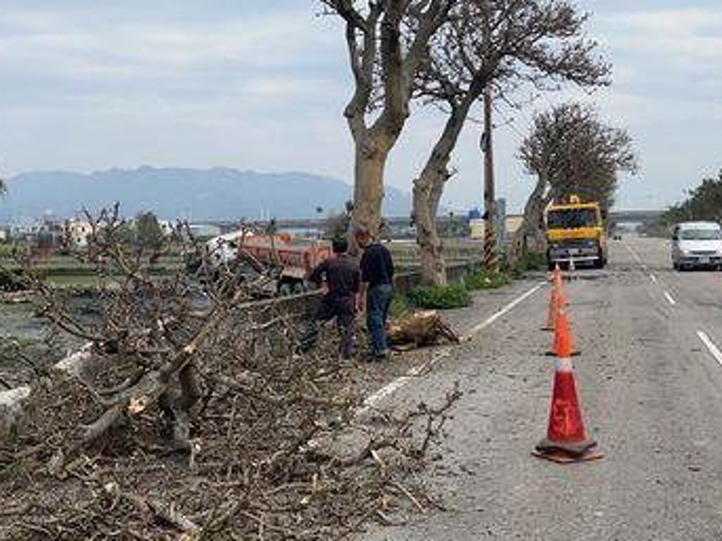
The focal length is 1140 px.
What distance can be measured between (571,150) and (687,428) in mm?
49795

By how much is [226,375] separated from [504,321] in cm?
1355

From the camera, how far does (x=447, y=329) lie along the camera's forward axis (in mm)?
16988

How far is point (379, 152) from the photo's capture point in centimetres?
2014

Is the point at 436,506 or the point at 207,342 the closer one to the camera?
the point at 436,506

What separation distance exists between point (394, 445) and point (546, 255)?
145 ft

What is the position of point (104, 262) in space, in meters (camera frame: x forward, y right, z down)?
(8.77, -1.99, -0.07)

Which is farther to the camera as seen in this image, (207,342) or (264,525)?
(207,342)

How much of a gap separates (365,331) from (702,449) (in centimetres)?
827

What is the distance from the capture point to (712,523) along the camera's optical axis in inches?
259

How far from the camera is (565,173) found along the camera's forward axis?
6189cm

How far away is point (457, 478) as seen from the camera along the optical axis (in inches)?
308

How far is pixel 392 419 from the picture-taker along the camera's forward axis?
9307 mm

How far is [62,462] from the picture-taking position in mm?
7617

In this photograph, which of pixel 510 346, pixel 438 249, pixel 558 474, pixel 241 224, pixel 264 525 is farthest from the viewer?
pixel 438 249

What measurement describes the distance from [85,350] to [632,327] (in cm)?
1188

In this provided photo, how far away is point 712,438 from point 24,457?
208 inches

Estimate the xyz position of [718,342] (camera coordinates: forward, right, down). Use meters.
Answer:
(16.45, 5.14, 1.03)

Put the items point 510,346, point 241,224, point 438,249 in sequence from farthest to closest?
1. point 438,249
2. point 510,346
3. point 241,224

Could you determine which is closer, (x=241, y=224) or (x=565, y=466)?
(x=565, y=466)

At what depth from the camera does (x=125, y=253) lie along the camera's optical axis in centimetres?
861

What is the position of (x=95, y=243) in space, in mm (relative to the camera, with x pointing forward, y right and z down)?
(8495, -1994, -206)

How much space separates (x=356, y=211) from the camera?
20034 millimetres
